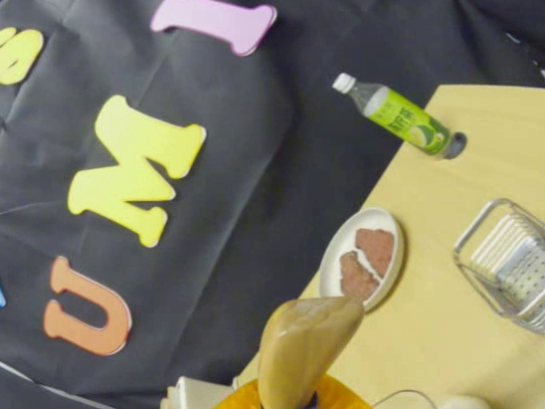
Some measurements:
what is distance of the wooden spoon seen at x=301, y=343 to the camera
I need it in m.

0.089 m.

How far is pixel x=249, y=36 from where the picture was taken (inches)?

26.6 in.

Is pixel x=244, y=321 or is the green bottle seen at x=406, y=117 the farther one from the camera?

Pixel x=244, y=321.

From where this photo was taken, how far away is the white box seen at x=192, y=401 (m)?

0.565 m.

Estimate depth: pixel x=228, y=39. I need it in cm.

67.7 cm.

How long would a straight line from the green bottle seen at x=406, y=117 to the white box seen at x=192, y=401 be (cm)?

74.9 cm.

